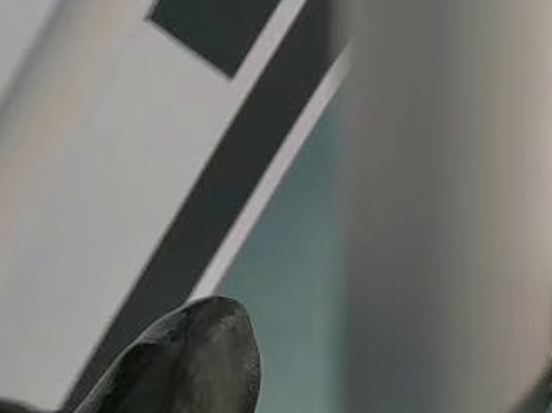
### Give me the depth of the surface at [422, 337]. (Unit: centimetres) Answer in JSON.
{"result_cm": 8}

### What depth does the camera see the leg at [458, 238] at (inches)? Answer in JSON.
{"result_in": 3}

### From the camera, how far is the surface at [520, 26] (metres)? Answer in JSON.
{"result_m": 0.08}

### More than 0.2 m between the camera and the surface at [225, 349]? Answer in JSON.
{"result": false}

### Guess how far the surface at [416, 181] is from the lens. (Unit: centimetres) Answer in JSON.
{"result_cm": 8}

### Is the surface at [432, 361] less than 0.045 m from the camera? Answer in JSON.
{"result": false}

